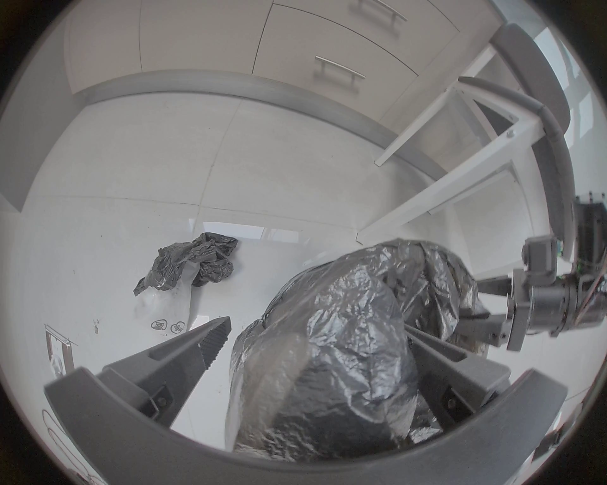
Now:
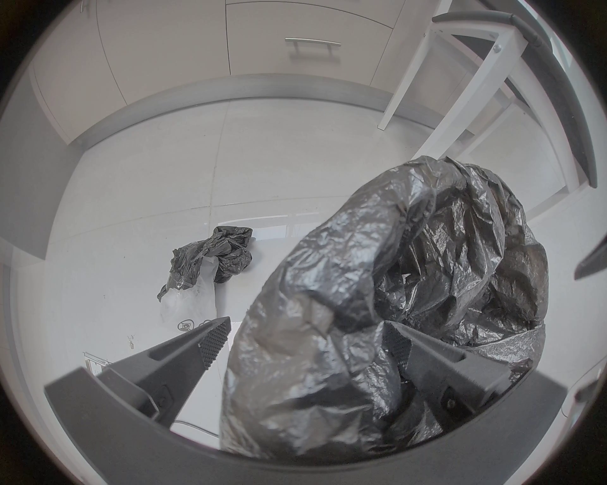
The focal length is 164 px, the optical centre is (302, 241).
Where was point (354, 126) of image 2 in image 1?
[352, 156]
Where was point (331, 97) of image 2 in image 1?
[339, 122]
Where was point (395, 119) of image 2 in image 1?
[392, 158]
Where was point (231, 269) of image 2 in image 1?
[211, 276]
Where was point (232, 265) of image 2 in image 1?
[212, 272]
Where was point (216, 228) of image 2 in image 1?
[204, 234]
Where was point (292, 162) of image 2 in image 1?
[288, 180]
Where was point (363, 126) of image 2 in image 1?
[361, 158]
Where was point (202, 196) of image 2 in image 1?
[193, 193]
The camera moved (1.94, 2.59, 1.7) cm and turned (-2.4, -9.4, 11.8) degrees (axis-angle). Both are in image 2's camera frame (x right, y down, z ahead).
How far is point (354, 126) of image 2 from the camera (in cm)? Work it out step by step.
Match in image 1: (352, 156)
Lens distortion: too large to triangulate
Depth by eye ~ 46.4 cm
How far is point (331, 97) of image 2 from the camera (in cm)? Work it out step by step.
Match in image 1: (339, 122)
Lens distortion: too large to triangulate
Depth by eye ~ 49.4 cm
